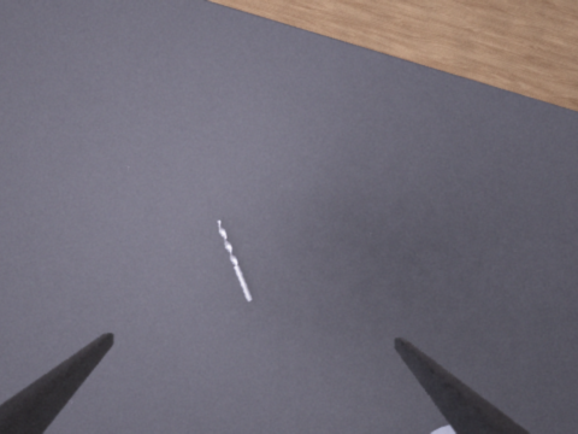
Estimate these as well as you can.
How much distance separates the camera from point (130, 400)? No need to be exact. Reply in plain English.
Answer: The estimated depth of point (130, 400) from the camera is 35 centimeters.
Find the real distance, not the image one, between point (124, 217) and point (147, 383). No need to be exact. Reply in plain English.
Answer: From point (124, 217) to point (147, 383) it is 15 centimeters.
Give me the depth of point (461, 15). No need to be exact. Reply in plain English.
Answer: Measured from the camera, point (461, 15) is 111 centimeters away.
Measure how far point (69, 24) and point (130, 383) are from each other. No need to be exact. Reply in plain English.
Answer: The estimated distance from point (130, 383) to point (69, 24) is 32 centimeters.
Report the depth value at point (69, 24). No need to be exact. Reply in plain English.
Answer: From the viewpoint of this photo, point (69, 24) is 31 centimeters away.
